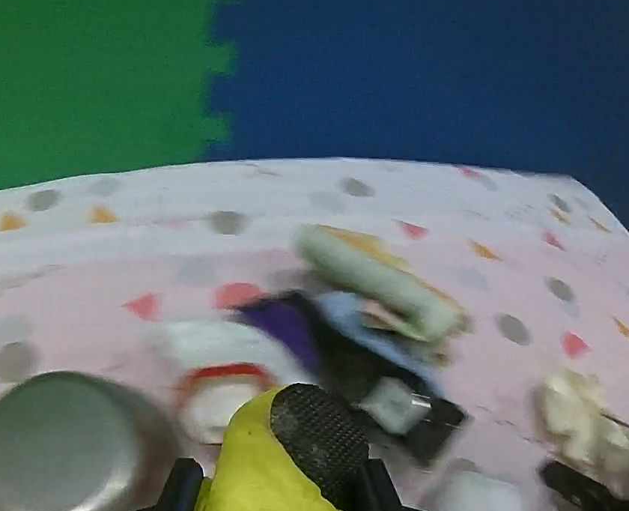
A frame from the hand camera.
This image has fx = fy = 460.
1. What's the depth of the steel bowl in this frame, in inches? If it isn't there, say 'absent'.
I'd say 6.5 inches.
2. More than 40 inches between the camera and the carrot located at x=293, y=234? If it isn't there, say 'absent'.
absent
3. Can you measure the spot at x=179, y=363 to the spot at x=320, y=109, in inches?
They're about 12.4 inches apart.
4. At which pixel can you see the pink patterned table, and how far away, in inches? If it isn't there, say 'absent'.
x=508, y=233, 18.3 inches
